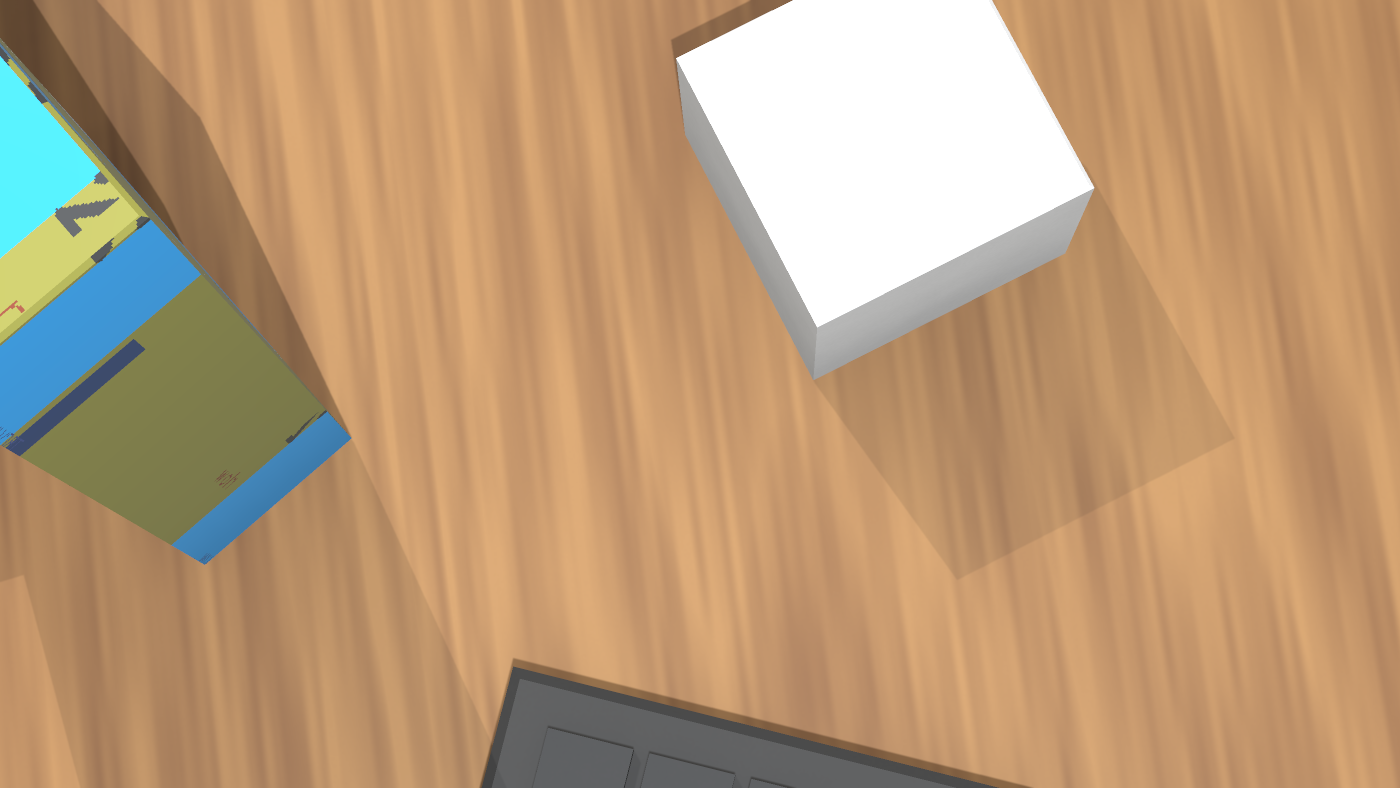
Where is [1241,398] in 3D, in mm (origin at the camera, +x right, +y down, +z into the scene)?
(103, 1, 558)

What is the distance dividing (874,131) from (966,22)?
2.5 centimetres

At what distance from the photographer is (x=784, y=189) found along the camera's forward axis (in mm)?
512

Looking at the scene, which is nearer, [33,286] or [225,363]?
[33,286]

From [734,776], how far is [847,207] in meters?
0.105

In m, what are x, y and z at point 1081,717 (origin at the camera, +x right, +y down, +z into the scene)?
(0.071, 0.060, 0.549)

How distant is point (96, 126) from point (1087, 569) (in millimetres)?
209

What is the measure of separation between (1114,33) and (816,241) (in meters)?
0.096

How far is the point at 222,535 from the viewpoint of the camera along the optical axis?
0.548 meters

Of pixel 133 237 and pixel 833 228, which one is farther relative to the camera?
pixel 833 228

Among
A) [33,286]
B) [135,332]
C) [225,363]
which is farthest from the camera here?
[225,363]

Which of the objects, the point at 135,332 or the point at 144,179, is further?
the point at 144,179

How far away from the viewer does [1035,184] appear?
1.676 ft

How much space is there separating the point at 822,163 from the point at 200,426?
117 mm

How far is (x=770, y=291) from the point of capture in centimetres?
55.7

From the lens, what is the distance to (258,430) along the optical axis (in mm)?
506

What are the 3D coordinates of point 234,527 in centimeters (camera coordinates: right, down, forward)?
(-8.7, 2.5, 55.0)

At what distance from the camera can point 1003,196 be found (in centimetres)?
51.1

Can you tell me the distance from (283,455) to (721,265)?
93 mm

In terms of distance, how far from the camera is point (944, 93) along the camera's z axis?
0.514 metres

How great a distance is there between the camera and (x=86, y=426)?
1.418ft

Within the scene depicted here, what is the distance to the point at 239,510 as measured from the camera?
542 mm

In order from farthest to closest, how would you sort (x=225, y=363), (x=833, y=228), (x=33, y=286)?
(x=833, y=228) → (x=225, y=363) → (x=33, y=286)
